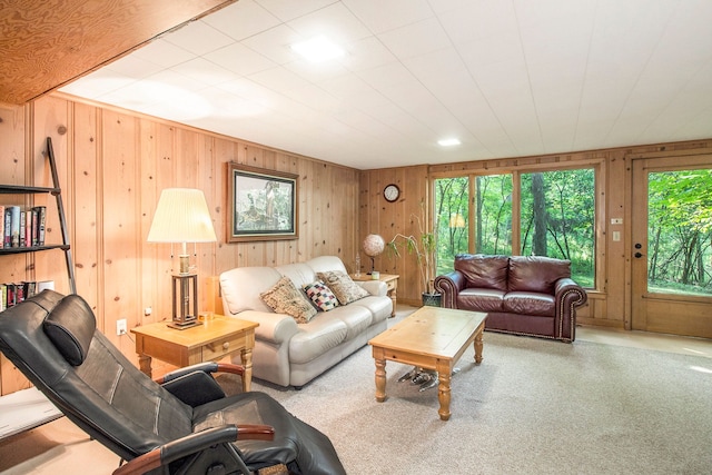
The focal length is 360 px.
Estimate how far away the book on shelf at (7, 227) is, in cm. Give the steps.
Opposite edges: (8, 206), (6, 248)
Real size ≈ 25.0 cm
Size in the image = √((8 − 6)² + (248 − 206)²) = 42 px
Distance from the camera = focal length × real size / size in the image = 360 × 25.0 / 42 = 214.3 cm
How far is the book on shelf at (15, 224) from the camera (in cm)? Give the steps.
Opposite edges: (16, 206), (15, 247)
Real size ≈ 25.1 cm
Size in the image = √((16 − 15)² + (247 − 206)²) = 41 px
Distance from the camera = focal length × real size / size in the image = 360 × 25.1 / 41 = 220.4 cm
